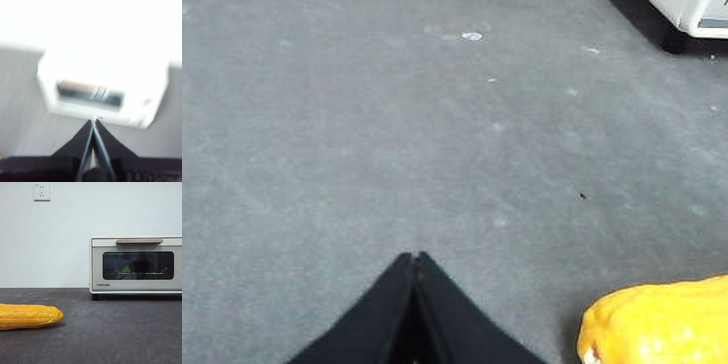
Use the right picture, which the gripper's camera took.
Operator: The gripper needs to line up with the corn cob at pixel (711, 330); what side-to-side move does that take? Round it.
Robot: 10 centimeters right.
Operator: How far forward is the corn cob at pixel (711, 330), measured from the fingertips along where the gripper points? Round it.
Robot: 7 centimeters.
